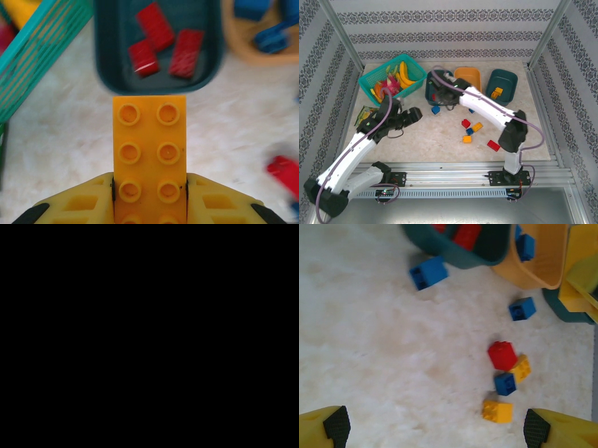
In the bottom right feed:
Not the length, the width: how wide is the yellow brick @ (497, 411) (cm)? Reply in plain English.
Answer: Close to 3.3 centimeters.
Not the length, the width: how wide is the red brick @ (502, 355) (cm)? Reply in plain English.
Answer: Close to 4.3 centimeters.
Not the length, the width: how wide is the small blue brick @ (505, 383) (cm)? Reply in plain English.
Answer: Close to 3.7 centimeters.
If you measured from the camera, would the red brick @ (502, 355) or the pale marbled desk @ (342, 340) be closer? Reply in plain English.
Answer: The pale marbled desk is in front.
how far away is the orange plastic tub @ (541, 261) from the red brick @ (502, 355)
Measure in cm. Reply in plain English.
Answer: roughly 24.0 centimeters
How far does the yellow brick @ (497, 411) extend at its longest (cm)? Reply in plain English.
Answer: 5.0 centimeters or so.
